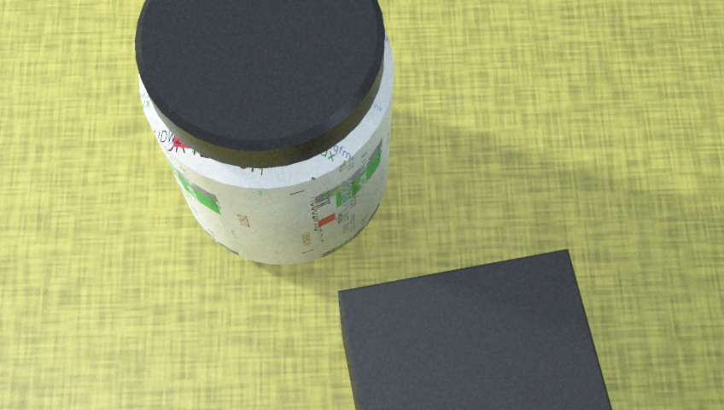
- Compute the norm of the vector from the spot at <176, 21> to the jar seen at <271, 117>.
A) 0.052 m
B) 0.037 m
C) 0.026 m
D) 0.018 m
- B
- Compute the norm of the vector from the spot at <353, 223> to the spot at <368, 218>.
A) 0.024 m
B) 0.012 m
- B
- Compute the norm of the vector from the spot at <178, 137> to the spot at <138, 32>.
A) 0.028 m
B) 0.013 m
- A
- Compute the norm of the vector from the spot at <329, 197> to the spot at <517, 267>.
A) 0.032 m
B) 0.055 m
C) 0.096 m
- B
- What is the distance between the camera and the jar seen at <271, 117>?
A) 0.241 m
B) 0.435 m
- A
